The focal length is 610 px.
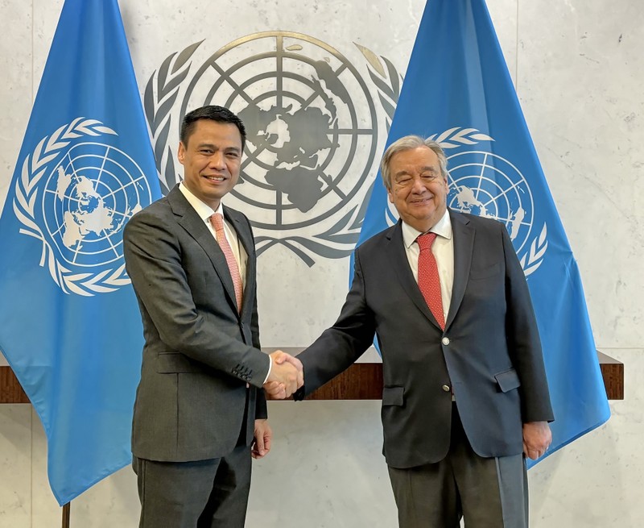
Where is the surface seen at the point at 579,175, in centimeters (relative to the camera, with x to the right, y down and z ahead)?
(115, -40, 271)

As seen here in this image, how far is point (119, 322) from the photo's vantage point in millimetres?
2318

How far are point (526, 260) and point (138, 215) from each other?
1.48 metres

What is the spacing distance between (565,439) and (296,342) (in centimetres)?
117

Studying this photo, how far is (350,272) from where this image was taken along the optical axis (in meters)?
2.45

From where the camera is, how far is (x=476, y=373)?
1.71 metres

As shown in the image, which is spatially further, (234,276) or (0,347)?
(0,347)

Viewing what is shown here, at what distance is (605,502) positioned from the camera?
280cm

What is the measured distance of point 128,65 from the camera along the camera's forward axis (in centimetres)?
237

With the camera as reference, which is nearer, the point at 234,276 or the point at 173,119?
the point at 234,276

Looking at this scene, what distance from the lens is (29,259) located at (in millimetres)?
2309

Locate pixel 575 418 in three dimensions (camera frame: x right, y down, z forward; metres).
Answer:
(0.95, 0.58, 2.27)

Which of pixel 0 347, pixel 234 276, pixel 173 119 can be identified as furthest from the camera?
pixel 173 119

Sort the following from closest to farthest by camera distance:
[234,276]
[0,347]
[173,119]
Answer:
[234,276], [0,347], [173,119]

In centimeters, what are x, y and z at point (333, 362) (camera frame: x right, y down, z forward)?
(4, 32, 196)

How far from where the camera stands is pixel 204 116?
5.55 ft

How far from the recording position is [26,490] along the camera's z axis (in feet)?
9.15

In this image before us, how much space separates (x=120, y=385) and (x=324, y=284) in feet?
3.16

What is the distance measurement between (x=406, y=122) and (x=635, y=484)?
1.96 metres

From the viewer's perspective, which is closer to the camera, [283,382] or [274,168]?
[283,382]

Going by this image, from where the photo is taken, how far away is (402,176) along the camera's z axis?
183cm

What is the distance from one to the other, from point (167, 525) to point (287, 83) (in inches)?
73.0

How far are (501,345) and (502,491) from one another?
40 cm
